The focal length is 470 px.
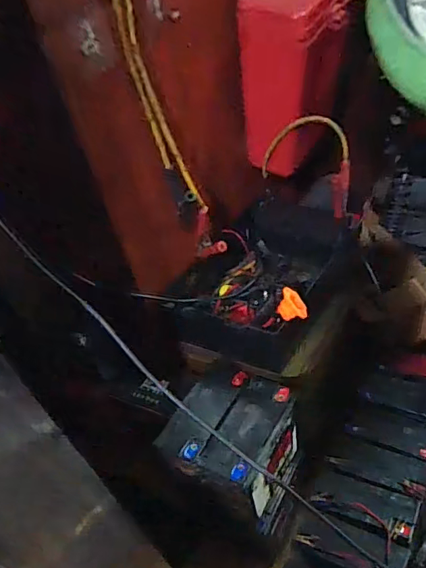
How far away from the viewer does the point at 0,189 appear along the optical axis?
74.0 cm

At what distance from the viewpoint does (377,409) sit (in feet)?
2.746

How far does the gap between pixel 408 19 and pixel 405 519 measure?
0.673m

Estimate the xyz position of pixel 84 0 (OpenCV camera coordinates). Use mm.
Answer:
(-114, -257, 600)

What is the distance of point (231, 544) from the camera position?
29.24 inches

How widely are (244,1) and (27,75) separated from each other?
298 mm

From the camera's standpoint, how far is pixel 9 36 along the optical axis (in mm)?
696

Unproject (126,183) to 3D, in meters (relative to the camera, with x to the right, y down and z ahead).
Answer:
(-0.101, -0.108, 0.703)

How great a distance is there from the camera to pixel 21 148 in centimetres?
73.8

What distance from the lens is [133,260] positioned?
0.743 metres

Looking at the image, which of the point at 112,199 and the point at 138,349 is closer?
the point at 112,199

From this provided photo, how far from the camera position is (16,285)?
0.933 meters

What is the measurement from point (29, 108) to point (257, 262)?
39.6 cm

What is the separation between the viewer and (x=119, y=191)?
2.295 ft

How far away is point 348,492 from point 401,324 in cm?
37.5

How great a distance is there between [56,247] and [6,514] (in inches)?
17.23

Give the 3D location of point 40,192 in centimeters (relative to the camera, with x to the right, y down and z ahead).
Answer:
(-22.4, -10.0, 75.6)

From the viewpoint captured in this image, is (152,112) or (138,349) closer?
(152,112)

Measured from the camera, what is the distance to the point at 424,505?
649 millimetres

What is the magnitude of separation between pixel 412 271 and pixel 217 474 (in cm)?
57.4
